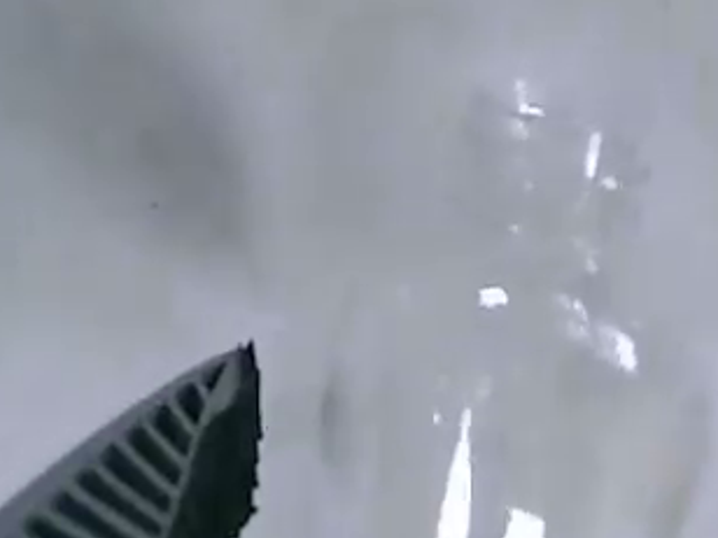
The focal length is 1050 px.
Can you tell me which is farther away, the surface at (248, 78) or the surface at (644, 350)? surface at (644, 350)
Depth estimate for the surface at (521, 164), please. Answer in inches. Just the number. 5.1
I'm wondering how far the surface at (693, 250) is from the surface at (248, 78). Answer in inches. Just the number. 2.4
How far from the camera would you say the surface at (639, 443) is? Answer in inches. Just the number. 5.9
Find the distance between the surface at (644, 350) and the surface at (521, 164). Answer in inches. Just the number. 1.3
